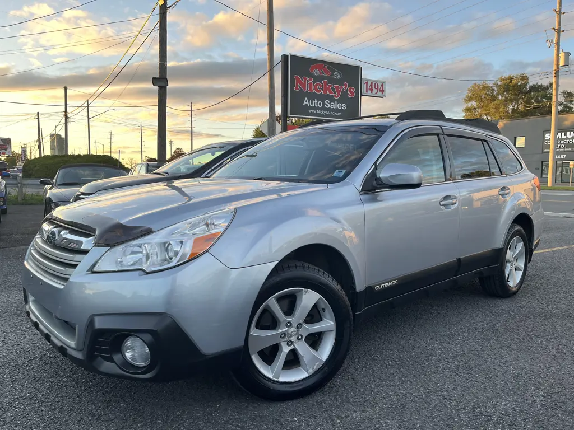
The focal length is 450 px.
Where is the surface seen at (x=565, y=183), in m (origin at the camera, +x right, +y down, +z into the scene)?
(24.01, -2.68, 39.12)

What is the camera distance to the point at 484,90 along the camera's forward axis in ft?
172

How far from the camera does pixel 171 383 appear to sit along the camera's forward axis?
2.72m

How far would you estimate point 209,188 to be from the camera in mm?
2947

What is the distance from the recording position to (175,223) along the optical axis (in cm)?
225

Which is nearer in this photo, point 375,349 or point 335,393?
point 335,393

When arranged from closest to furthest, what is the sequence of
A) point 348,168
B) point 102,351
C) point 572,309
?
point 102,351 < point 348,168 < point 572,309

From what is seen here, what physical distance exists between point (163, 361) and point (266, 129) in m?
14.4

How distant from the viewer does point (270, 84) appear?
53.1 feet

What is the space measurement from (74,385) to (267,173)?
193 centimetres

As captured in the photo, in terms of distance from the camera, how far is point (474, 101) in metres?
53.1

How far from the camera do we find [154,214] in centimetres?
233

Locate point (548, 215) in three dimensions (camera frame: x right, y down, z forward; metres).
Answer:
(6.81, 0.02, 11.80)

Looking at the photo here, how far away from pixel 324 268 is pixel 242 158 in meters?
1.56

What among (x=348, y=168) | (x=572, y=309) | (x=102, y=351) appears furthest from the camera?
(x=572, y=309)

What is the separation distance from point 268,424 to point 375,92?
72.9 ft

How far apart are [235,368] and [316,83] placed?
56.3 ft

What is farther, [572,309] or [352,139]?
[572,309]

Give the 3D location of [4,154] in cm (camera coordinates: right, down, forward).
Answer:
(-2738, -583, 4391)

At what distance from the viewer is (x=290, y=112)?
17531 mm

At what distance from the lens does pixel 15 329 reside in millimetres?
3557

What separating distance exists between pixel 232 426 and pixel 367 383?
35.1 inches

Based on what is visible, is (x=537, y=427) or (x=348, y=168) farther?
(x=348, y=168)
